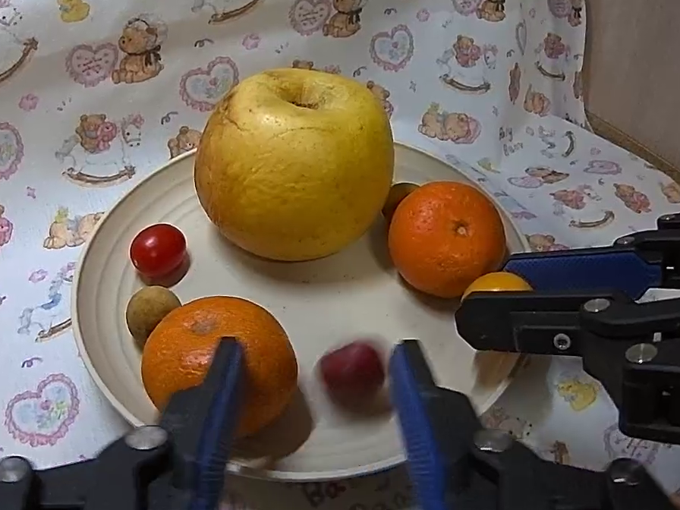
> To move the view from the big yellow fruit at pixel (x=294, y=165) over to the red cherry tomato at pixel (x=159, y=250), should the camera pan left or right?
left
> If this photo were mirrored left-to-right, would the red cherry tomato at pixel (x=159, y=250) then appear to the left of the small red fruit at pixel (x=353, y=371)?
no
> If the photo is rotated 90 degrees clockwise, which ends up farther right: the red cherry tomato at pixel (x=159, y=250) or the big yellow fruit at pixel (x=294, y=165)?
the big yellow fruit
